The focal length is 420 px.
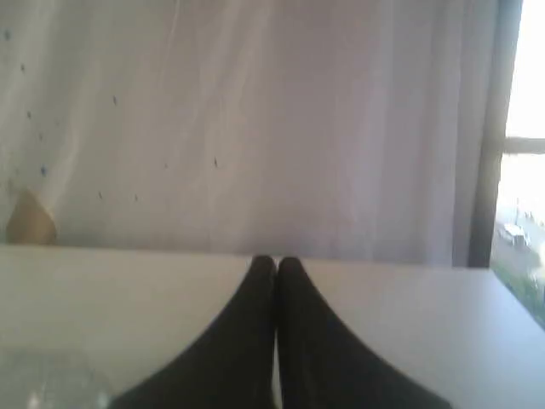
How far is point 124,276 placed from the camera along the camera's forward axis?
0.735 m

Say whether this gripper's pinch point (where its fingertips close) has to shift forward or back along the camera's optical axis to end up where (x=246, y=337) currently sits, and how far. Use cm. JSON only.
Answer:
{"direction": "back", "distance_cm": 4.4}

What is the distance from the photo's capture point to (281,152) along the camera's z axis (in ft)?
2.589

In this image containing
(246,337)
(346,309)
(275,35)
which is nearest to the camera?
(246,337)

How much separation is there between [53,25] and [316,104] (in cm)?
51.4

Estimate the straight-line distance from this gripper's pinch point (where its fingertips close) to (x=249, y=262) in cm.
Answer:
68.3

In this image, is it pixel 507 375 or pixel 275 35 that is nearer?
pixel 507 375

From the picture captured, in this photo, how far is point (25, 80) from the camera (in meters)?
0.823

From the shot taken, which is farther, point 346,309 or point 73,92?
point 73,92

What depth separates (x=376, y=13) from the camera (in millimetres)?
725

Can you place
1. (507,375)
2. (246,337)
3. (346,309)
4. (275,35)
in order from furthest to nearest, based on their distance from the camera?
(275,35)
(346,309)
(507,375)
(246,337)

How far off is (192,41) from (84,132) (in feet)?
0.919

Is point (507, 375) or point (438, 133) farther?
point (438, 133)

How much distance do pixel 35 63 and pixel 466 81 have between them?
0.797 meters

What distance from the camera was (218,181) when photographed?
0.815m

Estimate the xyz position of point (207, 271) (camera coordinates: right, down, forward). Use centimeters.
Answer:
(-11.5, 15.2, 75.4)

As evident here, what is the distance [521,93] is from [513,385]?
563 millimetres

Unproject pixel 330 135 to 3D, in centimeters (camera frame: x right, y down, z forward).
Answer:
(10.9, -9.3, 77.2)

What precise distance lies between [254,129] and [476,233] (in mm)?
470

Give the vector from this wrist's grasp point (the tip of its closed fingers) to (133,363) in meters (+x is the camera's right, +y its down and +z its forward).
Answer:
(-0.164, 0.175, 0.379)

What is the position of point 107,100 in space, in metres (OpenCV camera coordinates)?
(-0.314, -0.165, 0.809)

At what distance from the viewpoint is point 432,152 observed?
2.494 ft

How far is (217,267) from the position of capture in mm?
767

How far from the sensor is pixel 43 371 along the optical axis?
48.3 cm

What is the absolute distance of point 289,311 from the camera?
0.087m

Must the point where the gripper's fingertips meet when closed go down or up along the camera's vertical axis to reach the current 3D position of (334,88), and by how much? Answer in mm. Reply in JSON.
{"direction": "up", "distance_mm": 210}

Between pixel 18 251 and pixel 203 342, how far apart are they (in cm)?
93.1
